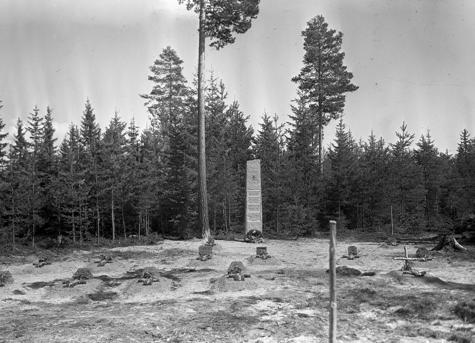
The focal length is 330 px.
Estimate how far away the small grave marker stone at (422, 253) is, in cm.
864.8
